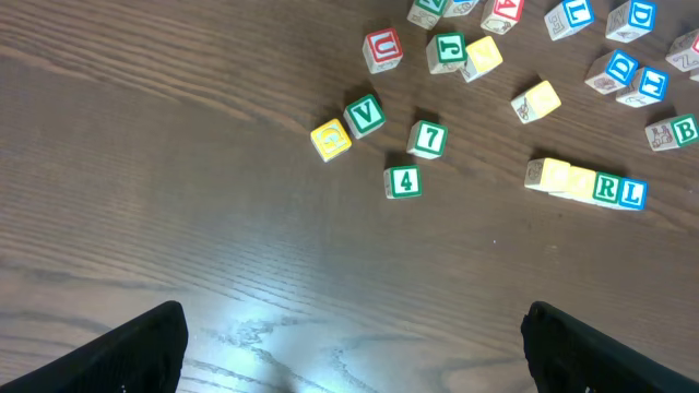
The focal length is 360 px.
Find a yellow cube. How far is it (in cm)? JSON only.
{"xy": [331, 141], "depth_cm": 34.1}
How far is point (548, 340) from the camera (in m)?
0.082
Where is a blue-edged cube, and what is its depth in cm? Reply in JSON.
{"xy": [631, 18], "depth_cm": 37.5}
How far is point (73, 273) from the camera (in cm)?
34.4
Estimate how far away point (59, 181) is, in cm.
34.4
